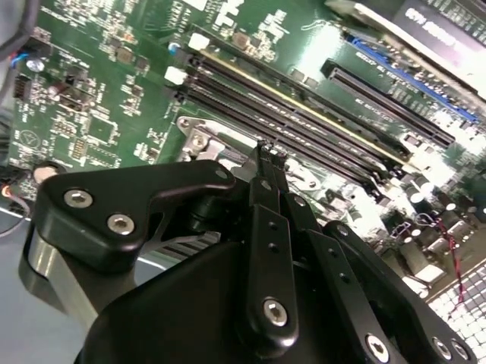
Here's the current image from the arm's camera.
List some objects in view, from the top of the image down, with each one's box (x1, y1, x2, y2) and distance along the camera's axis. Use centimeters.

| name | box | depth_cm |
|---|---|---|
| green motherboard | [9, 0, 486, 201] | 17.2 |
| black expansion slot | [194, 25, 412, 159] | 16.6 |
| black expansion slot | [321, 61, 455, 148] | 16.7 |
| black expansion slot | [194, 74, 388, 179] | 18.5 |
| black expansion slot | [175, 88, 372, 190] | 17.0 |
| red wire | [437, 219, 465, 320] | 19.1 |
| metal mesh panel | [430, 262, 486, 364] | 19.0 |

